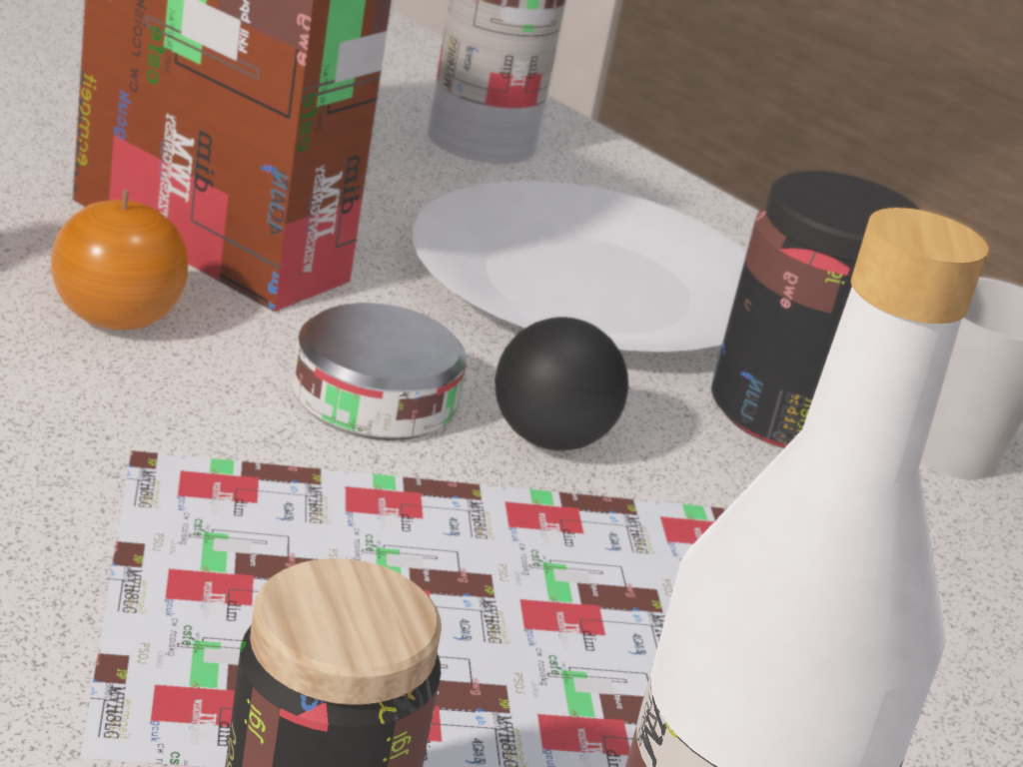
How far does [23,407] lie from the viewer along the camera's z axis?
867 millimetres

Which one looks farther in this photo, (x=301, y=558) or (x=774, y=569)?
(x=301, y=558)

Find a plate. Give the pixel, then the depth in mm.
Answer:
(583,261), 1106 mm

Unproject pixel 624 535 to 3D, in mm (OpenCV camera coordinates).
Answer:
(53, 72, 862)

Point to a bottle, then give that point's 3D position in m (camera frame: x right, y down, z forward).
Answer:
(826, 544), at (0.082, 0.042, 0.474)

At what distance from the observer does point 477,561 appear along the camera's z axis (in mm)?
823

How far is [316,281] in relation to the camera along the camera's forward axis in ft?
3.310

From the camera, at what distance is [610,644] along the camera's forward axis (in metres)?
0.787

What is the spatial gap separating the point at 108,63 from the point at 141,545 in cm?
33.6

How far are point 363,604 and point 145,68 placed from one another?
0.484m

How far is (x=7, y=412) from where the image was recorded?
2.824 ft

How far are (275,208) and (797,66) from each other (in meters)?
2.990

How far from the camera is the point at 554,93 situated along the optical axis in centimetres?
211.3

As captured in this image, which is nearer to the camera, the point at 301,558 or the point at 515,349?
the point at 301,558

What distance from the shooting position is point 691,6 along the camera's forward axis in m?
4.043

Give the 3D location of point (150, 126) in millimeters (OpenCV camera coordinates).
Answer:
(-198, -141, 1004)

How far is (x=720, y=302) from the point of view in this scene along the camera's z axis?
1.075 metres

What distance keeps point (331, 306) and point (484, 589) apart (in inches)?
10.18

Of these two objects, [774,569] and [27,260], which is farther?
[27,260]
